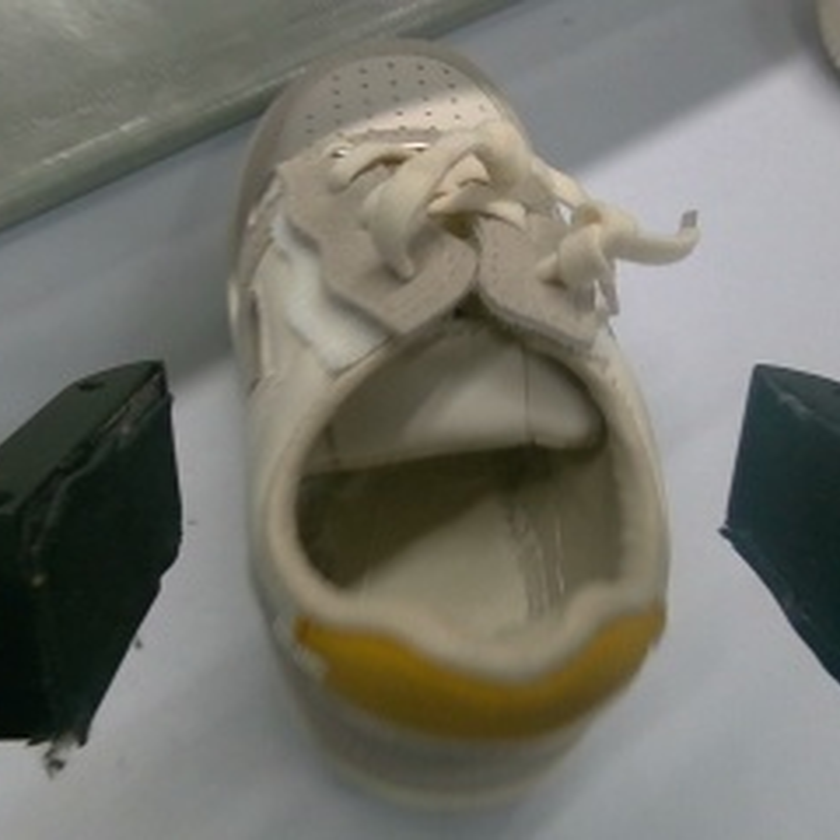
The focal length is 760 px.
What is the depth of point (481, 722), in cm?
8.9
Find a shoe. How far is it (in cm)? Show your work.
Pixel: (456, 519)
Opposite edges: (418, 798), (477, 72)
Size in pixels = √((477 - 418)² + (798 - 72)²) = 728 px
True size ≈ 14.9 cm
Depth = focal length × true size / size in pixels = 760 × 14.9 / 728 = 15.6 cm
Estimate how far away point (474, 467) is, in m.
0.166
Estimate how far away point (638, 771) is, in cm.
15.0
